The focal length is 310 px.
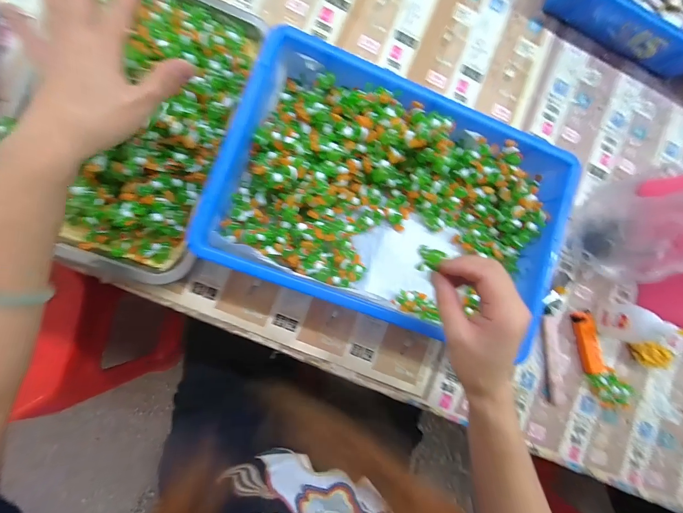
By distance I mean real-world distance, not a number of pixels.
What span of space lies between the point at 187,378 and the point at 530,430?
49.7cm

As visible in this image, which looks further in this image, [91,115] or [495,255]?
[495,255]

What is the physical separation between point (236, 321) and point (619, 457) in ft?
1.743

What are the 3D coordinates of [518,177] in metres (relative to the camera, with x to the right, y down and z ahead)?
(0.207, -0.092, 0.357)

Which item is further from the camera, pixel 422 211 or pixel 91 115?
pixel 422 211

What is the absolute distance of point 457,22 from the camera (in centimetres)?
39.6

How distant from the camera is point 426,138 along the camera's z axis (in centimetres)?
32.0

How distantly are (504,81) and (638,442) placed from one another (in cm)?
51.9

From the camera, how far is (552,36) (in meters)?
0.415

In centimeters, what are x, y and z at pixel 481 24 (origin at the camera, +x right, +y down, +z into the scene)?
(18.2, -30.0, 39.8)

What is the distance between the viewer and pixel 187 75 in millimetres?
238

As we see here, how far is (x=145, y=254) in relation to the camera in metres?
0.319

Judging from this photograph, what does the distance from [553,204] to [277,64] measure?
34.5 centimetres

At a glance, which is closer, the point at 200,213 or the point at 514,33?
the point at 200,213

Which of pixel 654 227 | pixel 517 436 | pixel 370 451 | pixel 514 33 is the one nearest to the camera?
pixel 517 436

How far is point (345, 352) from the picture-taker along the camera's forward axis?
35.9cm

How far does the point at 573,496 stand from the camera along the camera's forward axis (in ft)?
3.437

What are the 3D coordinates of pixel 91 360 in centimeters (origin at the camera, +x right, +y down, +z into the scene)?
(-47.6, 19.9, 58.6)

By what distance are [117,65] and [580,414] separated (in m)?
0.612

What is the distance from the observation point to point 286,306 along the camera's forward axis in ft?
1.151

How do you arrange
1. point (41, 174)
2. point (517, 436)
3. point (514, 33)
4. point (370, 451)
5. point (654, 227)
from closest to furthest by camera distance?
point (41, 174) < point (517, 436) < point (654, 227) < point (514, 33) < point (370, 451)

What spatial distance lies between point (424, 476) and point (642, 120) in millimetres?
609

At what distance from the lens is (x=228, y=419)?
1.598ft
